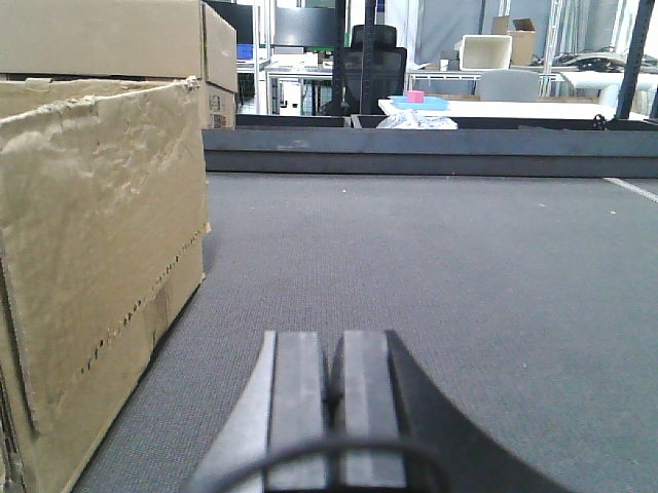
**Tell me which of the spot at pixel (572, 185) and the spot at pixel (651, 387) is more distant from the lens.**
The spot at pixel (572, 185).

**Give the depth of the spot at pixel (372, 477) relative to the camera. No need to be exact.**
3 inches.

**How much further from the lens than the spot at pixel (219, 333) is the spot at pixel (362, 141)? No need to be exact.**
19 inches.

